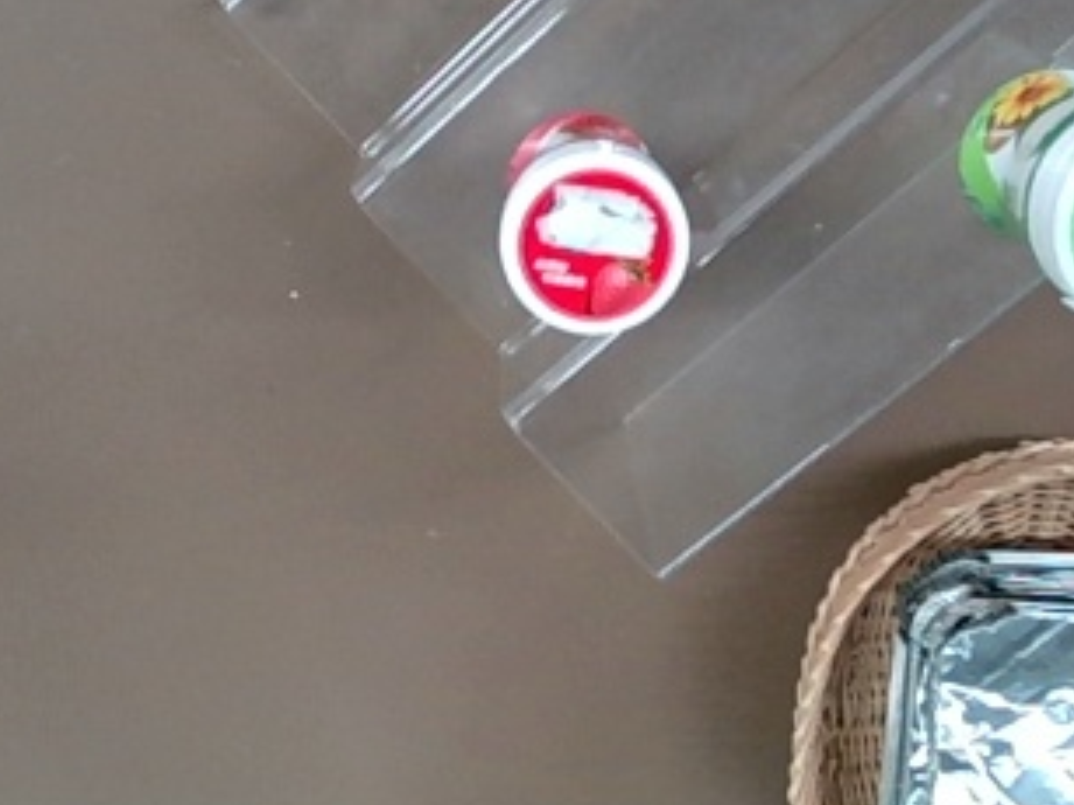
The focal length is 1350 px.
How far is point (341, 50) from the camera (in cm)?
53.2
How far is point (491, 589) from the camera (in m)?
0.624
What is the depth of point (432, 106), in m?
0.541
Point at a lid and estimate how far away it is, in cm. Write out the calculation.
Position in the image: (592, 236)
Edges: (594, 141), (594, 334)
Size in pixels = 334 − 141 = 193 px
Actual size ≈ 5.6 cm
Depth = focal length × actual size / size in pixels = 1350 × 5.6 / 193 = 39.2 cm
